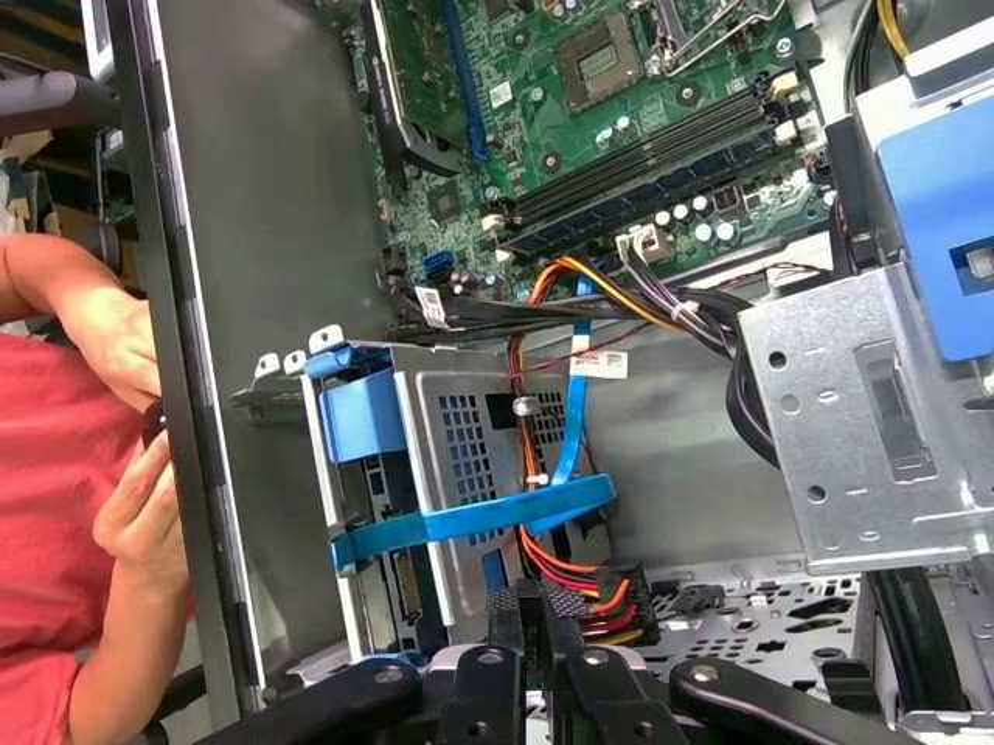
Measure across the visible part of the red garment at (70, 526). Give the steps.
Real size ≈ 35.8 cm
Edges: (70, 351), (70, 688)
Apparent size = 688 − 351 = 337 px
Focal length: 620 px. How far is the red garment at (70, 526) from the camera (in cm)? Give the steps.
Distance from the camera = focal length × real size ÷ apparent size = 620 × 35.8 ÷ 337 = 65.9 cm
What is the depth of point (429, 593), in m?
0.211
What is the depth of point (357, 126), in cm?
40.2
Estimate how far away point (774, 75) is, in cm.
26.0
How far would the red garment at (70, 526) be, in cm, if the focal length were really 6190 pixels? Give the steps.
Distance from the camera = focal length × real size ÷ apparent size = 6190 × 35.8 ÷ 337 = 657.6 cm
